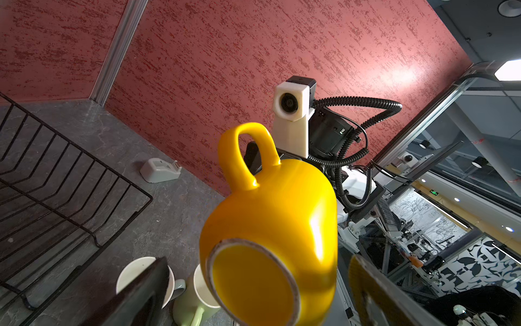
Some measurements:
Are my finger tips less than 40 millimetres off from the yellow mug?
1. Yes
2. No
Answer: 1.
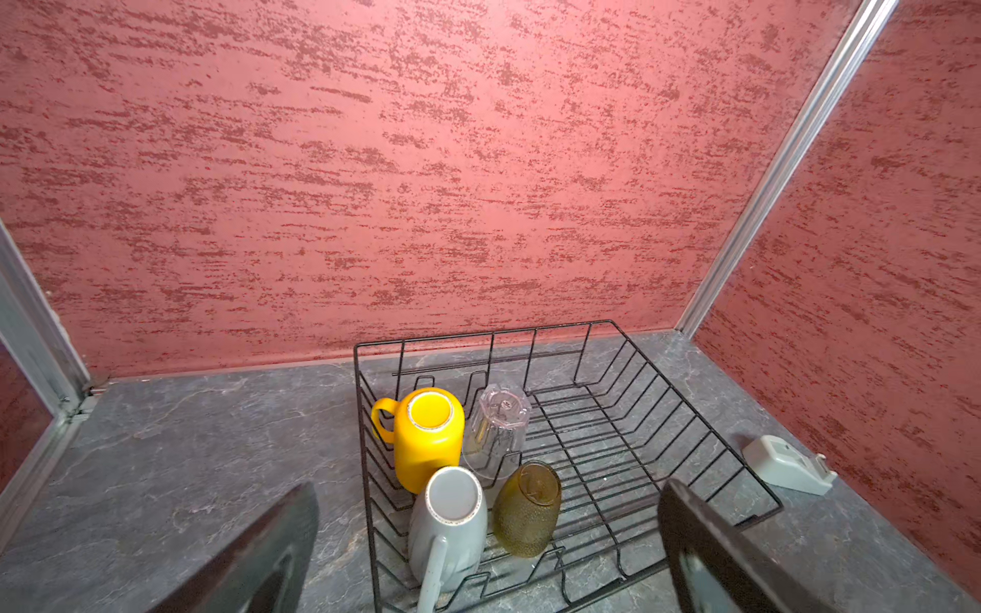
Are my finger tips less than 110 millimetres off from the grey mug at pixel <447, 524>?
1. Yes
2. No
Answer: 2.
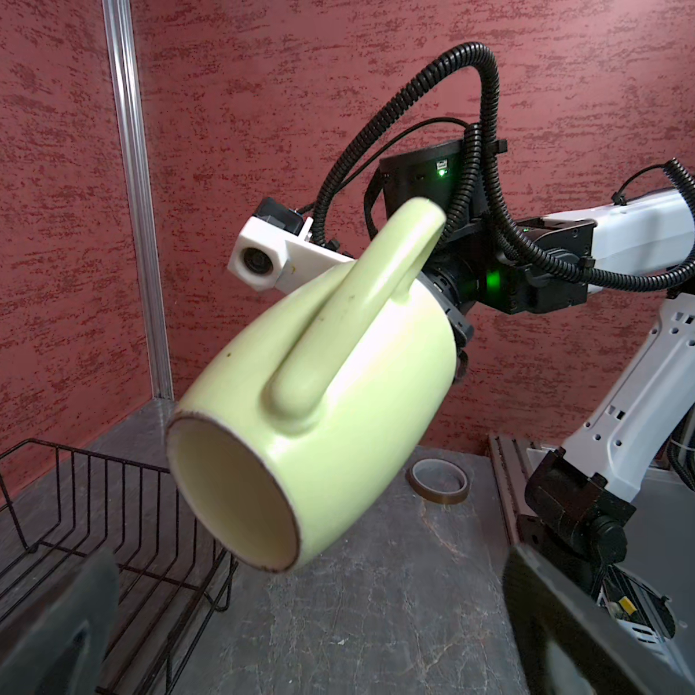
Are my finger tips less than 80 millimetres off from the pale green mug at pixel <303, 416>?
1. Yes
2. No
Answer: 1.
